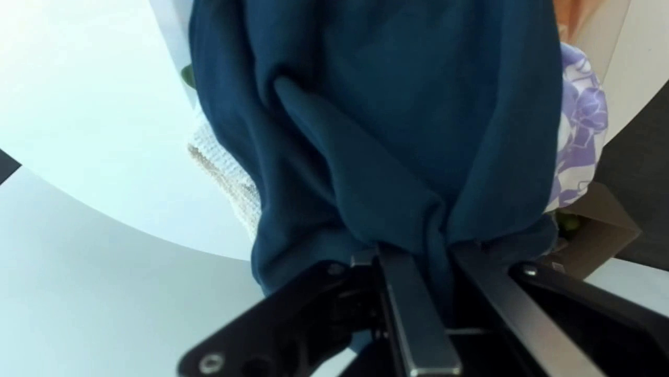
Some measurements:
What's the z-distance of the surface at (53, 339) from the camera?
872 millimetres

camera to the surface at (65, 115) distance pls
554 millimetres

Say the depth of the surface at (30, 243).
1029 millimetres

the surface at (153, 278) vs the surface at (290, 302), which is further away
The surface at (153, 278)

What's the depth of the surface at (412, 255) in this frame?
130 millimetres

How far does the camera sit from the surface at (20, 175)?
1204 millimetres

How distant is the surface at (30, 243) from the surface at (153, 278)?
348 millimetres

